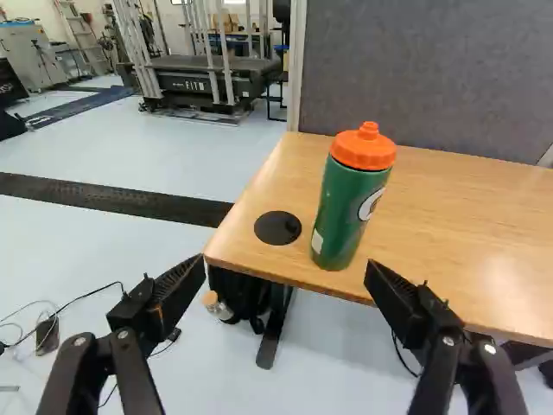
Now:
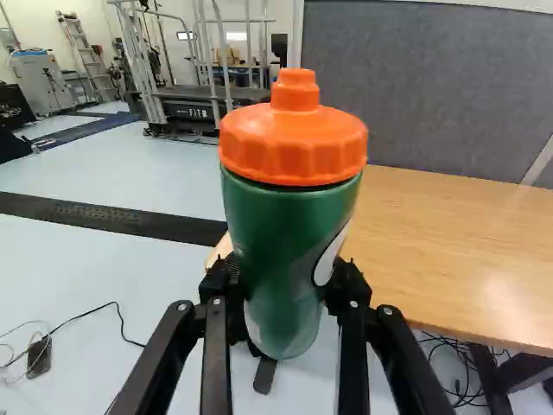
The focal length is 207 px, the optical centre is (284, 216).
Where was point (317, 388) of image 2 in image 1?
[317, 364]
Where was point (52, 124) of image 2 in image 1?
[45, 100]
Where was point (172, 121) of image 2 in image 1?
[168, 95]
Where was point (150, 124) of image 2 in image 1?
[145, 99]
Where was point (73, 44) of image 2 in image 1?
[60, 12]
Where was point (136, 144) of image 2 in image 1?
[131, 121]
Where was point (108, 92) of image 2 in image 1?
[100, 65]
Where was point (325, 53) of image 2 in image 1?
[333, 14]
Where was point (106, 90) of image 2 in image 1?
[98, 62]
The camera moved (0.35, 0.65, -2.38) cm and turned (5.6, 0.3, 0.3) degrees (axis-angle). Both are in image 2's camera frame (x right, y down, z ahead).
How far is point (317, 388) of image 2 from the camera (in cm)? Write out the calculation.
Same point in image 1: (317, 364)
Lens distortion: small
Corrected for the turn = (317, 364) rotated by (-5.6, -0.3, -0.3) degrees = (319, 397)
Parallax in y = 397 − 388 = 9 px, too small to triangulate
Depth ≈ 72.2 cm
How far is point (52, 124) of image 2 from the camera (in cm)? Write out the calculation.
Same point in image 1: (45, 100)
Lens distortion: too large to triangulate
Depth ≈ 402.7 cm
